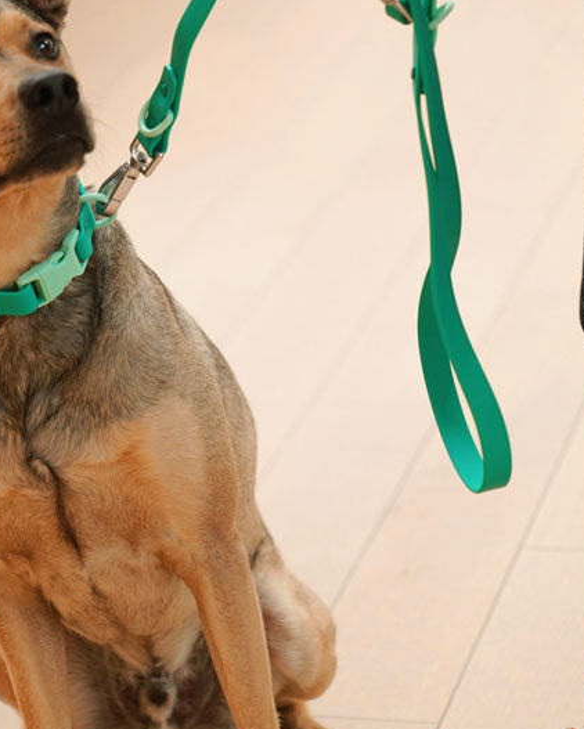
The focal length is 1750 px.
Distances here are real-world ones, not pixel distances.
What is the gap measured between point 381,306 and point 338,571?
76cm

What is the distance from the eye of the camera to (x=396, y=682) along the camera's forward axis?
6.81 feet

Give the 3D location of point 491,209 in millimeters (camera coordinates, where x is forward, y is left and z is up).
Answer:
(3227, -369, 286)

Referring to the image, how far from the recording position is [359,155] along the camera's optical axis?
11.6 feet

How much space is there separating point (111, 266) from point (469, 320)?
4.08ft

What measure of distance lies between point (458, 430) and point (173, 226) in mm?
1662

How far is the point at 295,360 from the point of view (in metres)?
2.82

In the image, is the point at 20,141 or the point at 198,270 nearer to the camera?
the point at 20,141

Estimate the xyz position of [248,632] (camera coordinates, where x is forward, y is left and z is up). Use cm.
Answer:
(173, 4, -26)

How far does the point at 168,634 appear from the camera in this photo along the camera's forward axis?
1832 mm

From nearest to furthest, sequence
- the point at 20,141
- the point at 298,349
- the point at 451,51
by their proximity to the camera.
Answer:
1. the point at 20,141
2. the point at 298,349
3. the point at 451,51

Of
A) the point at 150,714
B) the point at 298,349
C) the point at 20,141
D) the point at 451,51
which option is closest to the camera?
the point at 20,141

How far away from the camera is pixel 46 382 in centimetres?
165

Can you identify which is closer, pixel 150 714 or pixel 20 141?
pixel 20 141

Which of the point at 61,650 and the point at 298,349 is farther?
the point at 298,349

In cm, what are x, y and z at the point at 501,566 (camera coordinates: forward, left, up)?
(226, -27, -26)

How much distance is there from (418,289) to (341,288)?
134mm

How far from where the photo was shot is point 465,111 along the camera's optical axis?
12.0 ft

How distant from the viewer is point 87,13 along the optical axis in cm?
442

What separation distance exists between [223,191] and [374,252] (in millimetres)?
431

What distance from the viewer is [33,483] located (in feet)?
5.38

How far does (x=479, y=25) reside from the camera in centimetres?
407

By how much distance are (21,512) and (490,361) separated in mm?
1241
